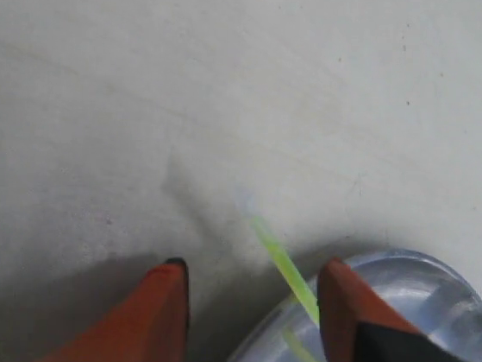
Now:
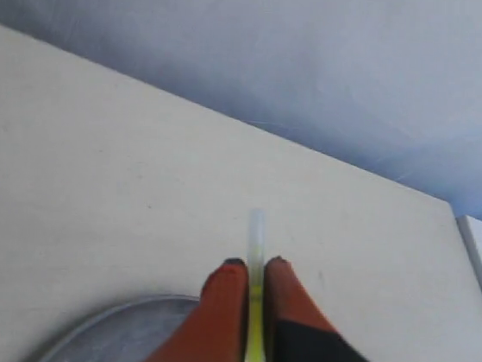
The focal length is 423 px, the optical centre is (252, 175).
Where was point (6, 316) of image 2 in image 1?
[233, 233]
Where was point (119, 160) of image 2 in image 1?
[403, 22]
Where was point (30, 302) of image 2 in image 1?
[267, 219]
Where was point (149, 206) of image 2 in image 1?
[420, 115]
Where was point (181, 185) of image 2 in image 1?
[456, 96]
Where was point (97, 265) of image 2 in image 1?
[353, 186]
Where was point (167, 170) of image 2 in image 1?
[447, 65]
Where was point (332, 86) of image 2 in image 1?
out of view
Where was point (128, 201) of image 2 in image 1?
[401, 95]
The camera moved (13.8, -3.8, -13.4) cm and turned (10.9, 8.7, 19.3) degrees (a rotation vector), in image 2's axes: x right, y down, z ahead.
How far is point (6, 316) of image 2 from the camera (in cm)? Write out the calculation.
Same point in image 1: (233, 233)
Lens distortion: small
With the camera's turn undone = (233, 233) rotated by (-10.9, -8.7, -19.3) degrees = (202, 333)
Shift in x = 202 - 6 = 196 px
Pixels from centre = 202 - 252 = -50 px
Depth = (focal length * move right - pixels from centre * move ahead) / shift = (423 * 13.8 - (-50) * (-13.4)) / 196 = (5837.4 - 670) / 196 = 5167.4 / 196 = 26.4 cm
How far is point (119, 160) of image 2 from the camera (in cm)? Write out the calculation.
Same point in image 1: (403, 22)
Lens distortion: small
With the camera's turn undone = (403, 22) rotated by (-10.9, -8.7, -19.3) degrees = (288, 83)
Shift in x = 288 - 119 = 169 px
Pixels from centre = 288 - 252 = 36 px
Depth = (focal length * move right - pixels from centre * move ahead) / shift = (423 * 13.8 - 36 * (-13.4)) / 169 = (5837.4 - (-482.4)) / 169 = 6319.8 / 169 = 37.4 cm
